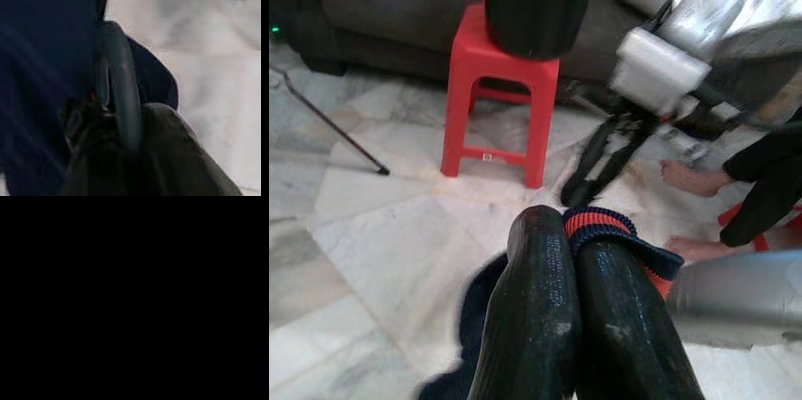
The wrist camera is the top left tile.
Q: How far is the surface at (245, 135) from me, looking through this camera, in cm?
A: I'd say 84.4 cm.
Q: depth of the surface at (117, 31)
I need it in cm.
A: Depth: 9.3 cm.
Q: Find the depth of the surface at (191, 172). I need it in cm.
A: 6.8 cm, roughly.
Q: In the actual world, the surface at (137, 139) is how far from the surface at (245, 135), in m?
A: Just about 0.801 m.
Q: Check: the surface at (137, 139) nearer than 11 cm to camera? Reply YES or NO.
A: YES
